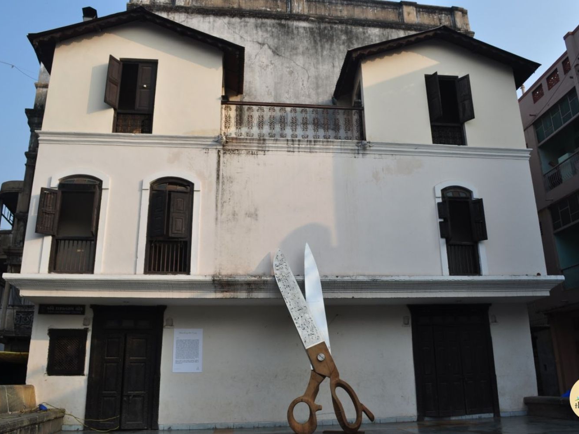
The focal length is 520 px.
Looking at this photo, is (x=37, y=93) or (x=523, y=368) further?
(x=37, y=93)

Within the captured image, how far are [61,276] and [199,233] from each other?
274 cm

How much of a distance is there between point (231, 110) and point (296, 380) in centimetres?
620

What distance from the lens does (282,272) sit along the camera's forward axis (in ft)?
33.2

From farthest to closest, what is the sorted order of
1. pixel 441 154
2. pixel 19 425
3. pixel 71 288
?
pixel 441 154
pixel 71 288
pixel 19 425

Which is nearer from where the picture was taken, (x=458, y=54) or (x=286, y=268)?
(x=286, y=268)

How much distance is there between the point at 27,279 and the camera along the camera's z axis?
9878 mm

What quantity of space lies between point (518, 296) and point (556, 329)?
8802 mm

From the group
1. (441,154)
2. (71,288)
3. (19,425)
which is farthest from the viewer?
(441,154)

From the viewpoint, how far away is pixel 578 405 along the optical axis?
9.39 m

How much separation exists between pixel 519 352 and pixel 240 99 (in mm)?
9533

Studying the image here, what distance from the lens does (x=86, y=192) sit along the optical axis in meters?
10.8

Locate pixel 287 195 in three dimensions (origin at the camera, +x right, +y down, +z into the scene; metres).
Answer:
(-0.05, -0.47, 11.32)

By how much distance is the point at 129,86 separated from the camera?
12.2 m

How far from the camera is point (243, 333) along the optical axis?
10995 millimetres

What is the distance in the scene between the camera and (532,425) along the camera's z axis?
31.2ft

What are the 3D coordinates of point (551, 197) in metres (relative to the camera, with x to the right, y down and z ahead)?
(9.46, -0.70, 18.48)

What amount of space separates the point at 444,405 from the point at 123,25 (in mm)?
11188

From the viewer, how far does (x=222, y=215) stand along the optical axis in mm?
11013

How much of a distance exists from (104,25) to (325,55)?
636 centimetres

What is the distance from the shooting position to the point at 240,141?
11458mm

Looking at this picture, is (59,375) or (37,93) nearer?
(59,375)

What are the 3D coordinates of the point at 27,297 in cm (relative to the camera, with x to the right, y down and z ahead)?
(-508, 157, 1017)
